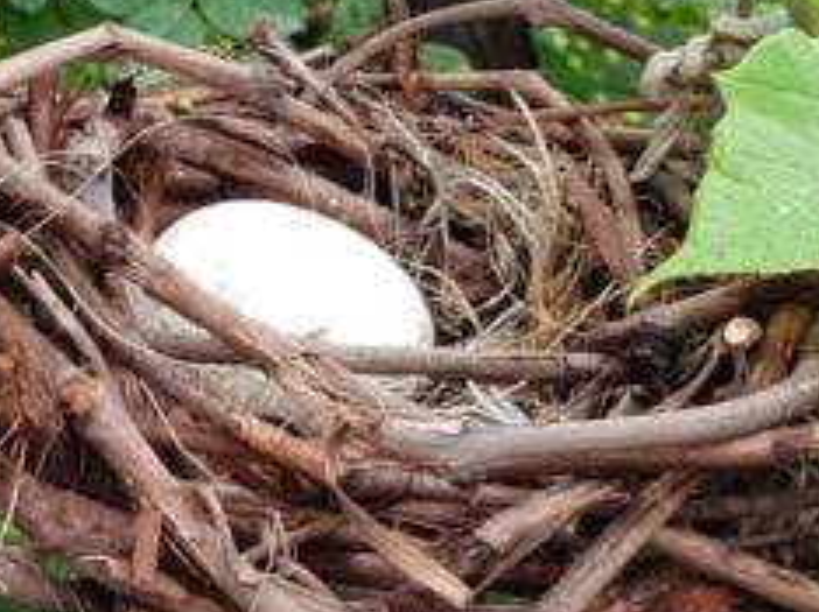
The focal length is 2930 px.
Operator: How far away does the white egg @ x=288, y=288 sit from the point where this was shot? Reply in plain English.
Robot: The range from the camera to the white egg @ x=288, y=288 is 0.655m.
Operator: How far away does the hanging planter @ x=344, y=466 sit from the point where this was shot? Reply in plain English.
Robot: The range from the camera to the hanging planter @ x=344, y=466 is 0.555m.
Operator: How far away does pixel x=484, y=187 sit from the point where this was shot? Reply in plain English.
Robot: The range from the camera to pixel x=484, y=187 is 0.706m.
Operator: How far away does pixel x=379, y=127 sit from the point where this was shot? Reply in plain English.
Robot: The range from the camera to pixel x=379, y=127 is 0.721m.
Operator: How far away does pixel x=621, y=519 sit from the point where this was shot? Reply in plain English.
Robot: The range from the camera to pixel x=621, y=519 is 0.557m.
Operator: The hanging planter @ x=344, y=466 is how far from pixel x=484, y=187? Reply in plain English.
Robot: A string stretched from pixel x=484, y=187 to the hanging planter @ x=344, y=466 would measure 0.162m.
